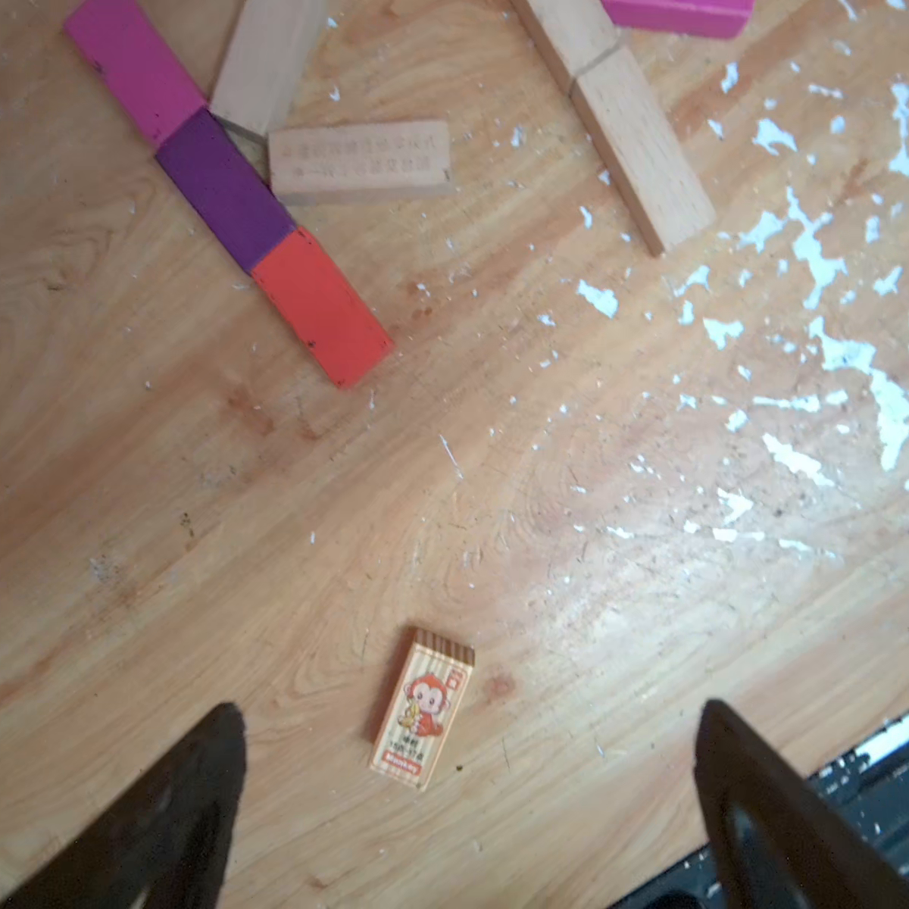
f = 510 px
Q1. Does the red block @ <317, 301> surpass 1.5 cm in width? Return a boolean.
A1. True

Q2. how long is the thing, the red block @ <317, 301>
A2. Roughly 6.1 cm.

